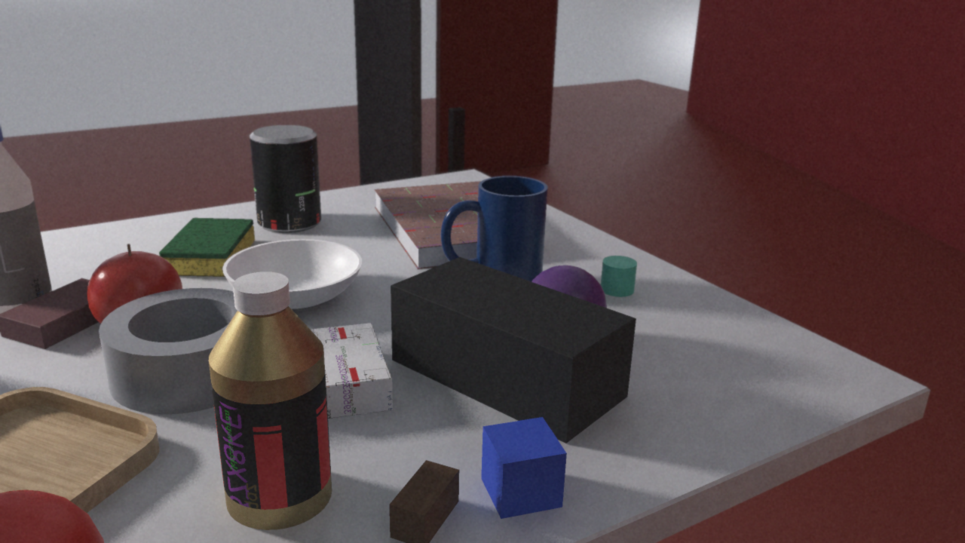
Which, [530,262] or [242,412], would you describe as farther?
[530,262]

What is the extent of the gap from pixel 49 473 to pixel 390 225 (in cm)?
50.0

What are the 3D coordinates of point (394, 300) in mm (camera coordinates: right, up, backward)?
(-69, -23, -642)

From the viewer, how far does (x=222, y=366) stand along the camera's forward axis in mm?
446

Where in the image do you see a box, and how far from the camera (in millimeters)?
(513, 344), 570 millimeters

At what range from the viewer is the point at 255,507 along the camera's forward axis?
0.472 m

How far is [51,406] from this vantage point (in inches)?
23.06

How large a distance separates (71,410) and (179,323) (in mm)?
110

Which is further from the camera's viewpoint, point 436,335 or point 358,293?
point 358,293

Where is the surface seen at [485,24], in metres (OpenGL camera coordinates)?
(0.012, 1.140, -3.754)

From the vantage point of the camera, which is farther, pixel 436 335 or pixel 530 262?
pixel 530 262

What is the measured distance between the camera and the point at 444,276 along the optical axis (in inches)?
25.90

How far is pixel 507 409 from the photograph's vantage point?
23.38 inches

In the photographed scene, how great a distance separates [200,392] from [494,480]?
233mm

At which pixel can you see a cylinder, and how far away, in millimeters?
(618, 275), 785 millimeters

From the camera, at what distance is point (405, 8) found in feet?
9.576

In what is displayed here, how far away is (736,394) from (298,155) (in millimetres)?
532

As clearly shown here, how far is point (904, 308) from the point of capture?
270.6cm

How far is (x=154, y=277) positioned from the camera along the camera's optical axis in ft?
2.196
